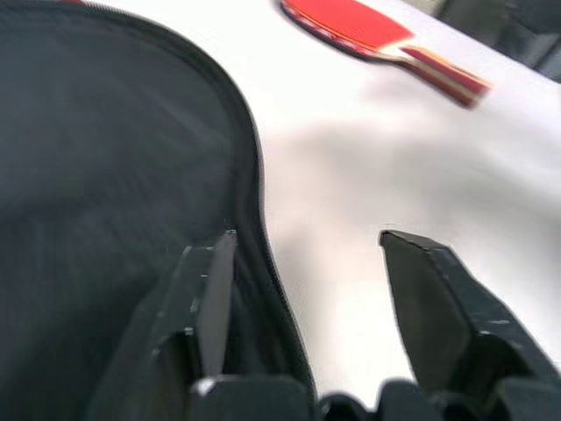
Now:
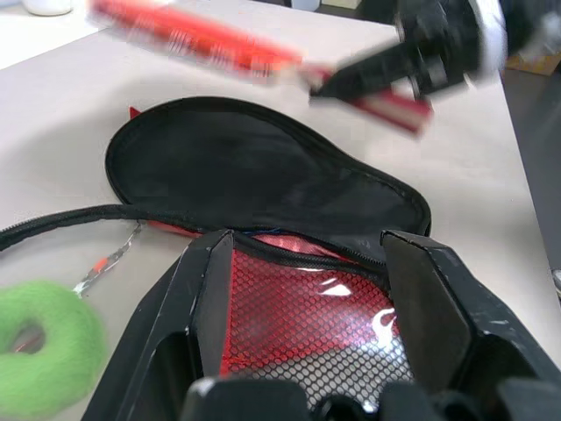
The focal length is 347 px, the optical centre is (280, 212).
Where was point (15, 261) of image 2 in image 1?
out of view
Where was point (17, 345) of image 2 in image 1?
out of view
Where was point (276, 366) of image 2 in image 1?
hidden
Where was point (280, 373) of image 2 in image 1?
hidden
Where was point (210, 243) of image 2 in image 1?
on the gripper
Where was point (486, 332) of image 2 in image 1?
on the gripper
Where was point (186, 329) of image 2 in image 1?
on the gripper
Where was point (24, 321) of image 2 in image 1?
out of view
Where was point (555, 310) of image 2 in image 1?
out of view
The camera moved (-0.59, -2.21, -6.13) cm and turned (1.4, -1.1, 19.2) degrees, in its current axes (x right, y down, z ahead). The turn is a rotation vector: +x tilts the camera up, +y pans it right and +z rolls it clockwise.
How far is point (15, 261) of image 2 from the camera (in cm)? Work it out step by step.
Match in image 1: out of view, so can't triangulate
Estimated depth ≈ 22.0 cm
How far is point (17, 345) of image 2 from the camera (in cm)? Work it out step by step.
Match in image 1: out of view, so can't triangulate
Estimated depth ≈ 17.6 cm
